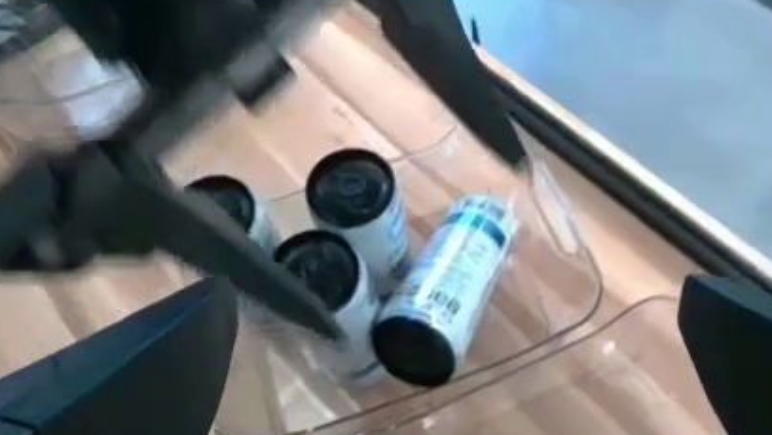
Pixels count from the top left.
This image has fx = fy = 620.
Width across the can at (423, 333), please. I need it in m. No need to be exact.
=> 0.05 metres
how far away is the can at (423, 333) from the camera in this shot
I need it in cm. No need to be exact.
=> 36 centimetres
